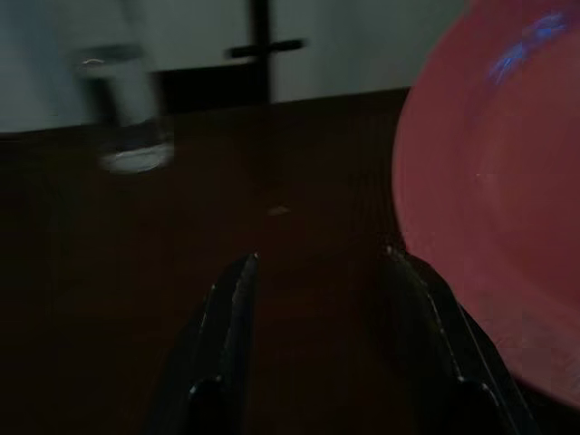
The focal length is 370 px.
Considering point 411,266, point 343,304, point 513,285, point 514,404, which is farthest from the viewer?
point 343,304

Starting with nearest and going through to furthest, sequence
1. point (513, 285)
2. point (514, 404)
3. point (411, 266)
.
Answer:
point (514, 404)
point (411, 266)
point (513, 285)

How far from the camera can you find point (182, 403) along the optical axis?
0.062 m

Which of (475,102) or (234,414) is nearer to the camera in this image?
(234,414)

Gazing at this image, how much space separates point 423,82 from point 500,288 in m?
0.096

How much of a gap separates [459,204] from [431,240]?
25 mm

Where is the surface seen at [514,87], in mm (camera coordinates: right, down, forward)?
(101, -59, 169)

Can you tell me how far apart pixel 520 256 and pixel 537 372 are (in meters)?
0.050

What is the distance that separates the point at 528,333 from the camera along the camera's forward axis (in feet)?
0.458

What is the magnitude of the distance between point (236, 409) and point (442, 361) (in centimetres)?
3.9

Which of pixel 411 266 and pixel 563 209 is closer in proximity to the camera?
pixel 411 266

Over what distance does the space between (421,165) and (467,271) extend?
5.3 cm

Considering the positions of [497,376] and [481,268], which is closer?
[497,376]

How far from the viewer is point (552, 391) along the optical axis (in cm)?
12.4

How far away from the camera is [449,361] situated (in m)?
0.067

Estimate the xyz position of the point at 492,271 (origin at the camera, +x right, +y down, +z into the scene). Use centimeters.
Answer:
(8.4, 2.4, 15.6)

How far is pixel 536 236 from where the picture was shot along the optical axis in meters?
0.166

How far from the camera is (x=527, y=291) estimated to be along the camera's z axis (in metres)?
0.151

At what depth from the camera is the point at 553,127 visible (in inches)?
6.72

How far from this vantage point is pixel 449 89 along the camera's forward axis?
0.170m

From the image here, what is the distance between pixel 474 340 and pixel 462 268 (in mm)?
92

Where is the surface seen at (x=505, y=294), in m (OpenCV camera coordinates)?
(0.086, 0.033, 0.150)

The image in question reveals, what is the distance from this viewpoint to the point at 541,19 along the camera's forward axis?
0.536ft
